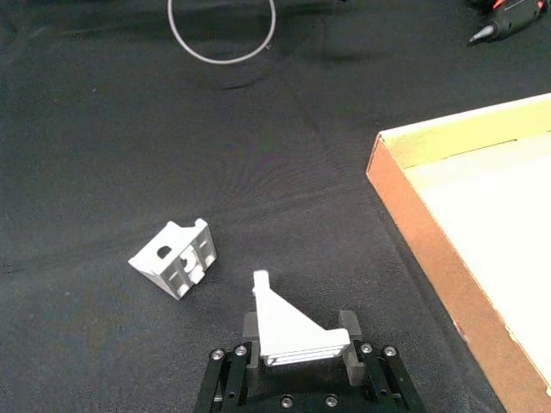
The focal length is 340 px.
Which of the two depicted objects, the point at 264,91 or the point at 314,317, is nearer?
the point at 314,317

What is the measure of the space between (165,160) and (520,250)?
0.247 meters

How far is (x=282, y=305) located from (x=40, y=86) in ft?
0.983

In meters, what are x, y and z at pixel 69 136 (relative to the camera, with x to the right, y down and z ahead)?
(-0.162, -0.056, 0.265)

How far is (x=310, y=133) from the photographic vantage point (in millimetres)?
269

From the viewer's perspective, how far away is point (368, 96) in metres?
0.296

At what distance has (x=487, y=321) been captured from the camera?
160mm

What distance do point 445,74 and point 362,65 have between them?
0.255 ft

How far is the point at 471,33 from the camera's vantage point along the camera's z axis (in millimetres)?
356

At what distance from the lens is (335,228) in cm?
22.1

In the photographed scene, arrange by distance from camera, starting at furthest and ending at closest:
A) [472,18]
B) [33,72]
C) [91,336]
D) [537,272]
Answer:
[472,18]
[33,72]
[537,272]
[91,336]

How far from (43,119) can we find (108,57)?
9.1cm

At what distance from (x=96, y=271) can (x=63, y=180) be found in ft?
0.271

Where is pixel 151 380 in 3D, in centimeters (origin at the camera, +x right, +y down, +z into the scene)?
(-6.2, 8.8, 17.0)

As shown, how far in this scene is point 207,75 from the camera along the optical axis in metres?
0.309

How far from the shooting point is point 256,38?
343mm

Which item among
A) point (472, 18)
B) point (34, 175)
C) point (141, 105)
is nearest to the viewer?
point (34, 175)

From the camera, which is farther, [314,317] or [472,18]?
[472,18]

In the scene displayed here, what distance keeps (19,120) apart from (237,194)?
0.196m

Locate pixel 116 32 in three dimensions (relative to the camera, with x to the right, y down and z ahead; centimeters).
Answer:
(-16.3, -18.1, 34.7)

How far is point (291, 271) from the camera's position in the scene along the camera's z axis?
20.4cm

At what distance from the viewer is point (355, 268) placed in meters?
0.205

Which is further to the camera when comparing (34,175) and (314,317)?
(34,175)
